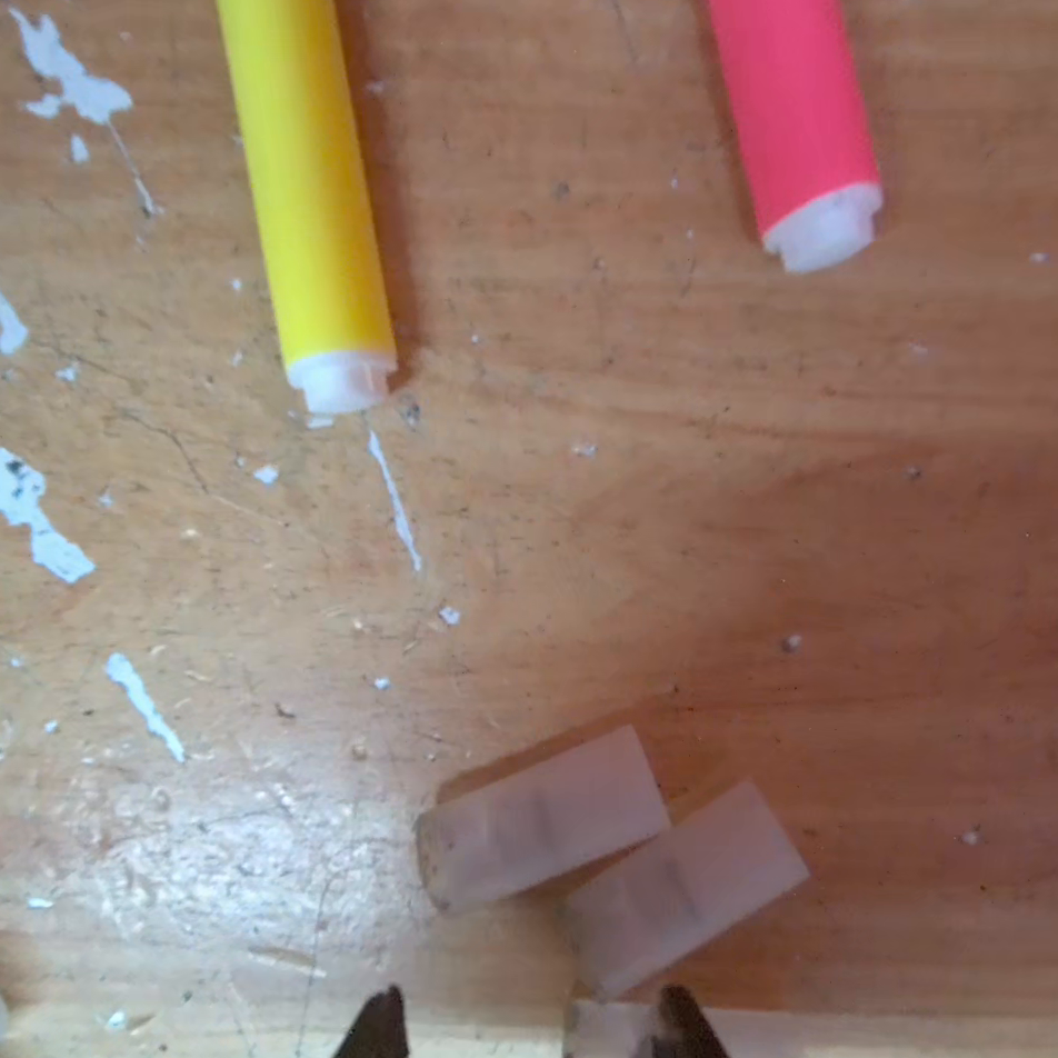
length the pen caps seen at (544, 816) please
(a) 3.9 cm
(b) 7.1 cm
(c) 2.2 cm
(d) 12.7 cm
=> a
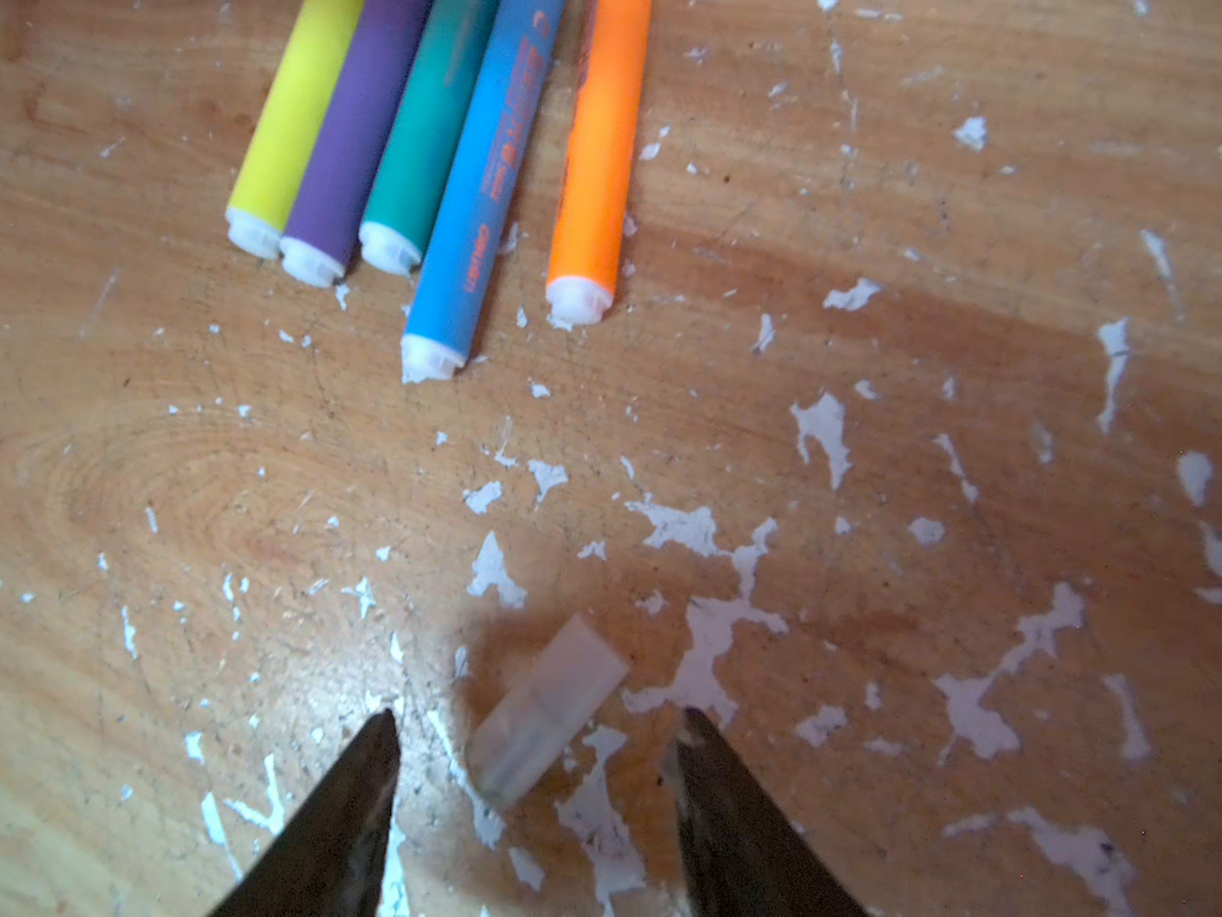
length the loose cap seen at (551, 698) please
(a) 4.2 cm
(b) 2.9 cm
=> a
